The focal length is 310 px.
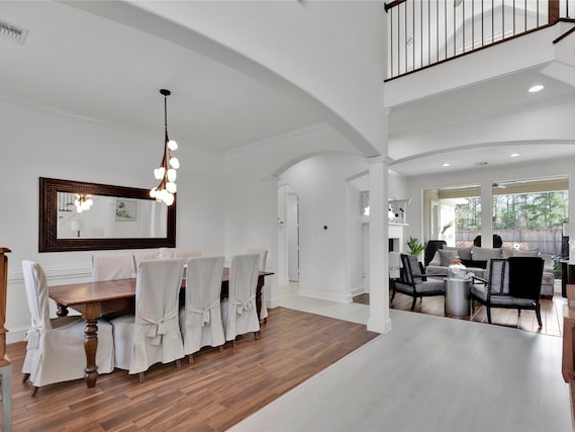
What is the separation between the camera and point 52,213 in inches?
158

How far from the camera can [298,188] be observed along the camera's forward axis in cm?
640

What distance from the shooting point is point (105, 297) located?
8.57 ft

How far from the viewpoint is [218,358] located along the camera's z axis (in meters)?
3.12

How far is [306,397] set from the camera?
93.6 inches

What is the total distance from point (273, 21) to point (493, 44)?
2369mm

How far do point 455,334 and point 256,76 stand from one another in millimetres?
3665

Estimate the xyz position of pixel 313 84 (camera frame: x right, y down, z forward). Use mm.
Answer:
(233, -1157, 2693)

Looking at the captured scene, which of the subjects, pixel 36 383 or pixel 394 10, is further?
pixel 394 10

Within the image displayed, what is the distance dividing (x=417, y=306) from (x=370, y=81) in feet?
12.3

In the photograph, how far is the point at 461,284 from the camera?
4618 millimetres

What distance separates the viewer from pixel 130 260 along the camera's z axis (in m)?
3.88

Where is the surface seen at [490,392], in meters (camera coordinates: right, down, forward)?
(1.61, 1.39, 2.39)

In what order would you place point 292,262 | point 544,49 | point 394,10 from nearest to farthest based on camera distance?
point 544,49 < point 394,10 < point 292,262

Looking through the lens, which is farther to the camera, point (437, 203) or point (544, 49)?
point (437, 203)

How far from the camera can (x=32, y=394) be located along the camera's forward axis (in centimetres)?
246

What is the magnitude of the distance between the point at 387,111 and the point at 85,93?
3.66 m

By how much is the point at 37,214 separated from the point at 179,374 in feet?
9.35

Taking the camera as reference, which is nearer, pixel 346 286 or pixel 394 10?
pixel 394 10

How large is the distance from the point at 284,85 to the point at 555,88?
321 centimetres

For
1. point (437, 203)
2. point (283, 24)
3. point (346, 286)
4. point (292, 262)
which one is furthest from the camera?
point (437, 203)

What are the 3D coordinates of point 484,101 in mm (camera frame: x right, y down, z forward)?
(2472, -1432, 3786)

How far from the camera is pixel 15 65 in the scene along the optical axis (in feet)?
9.99
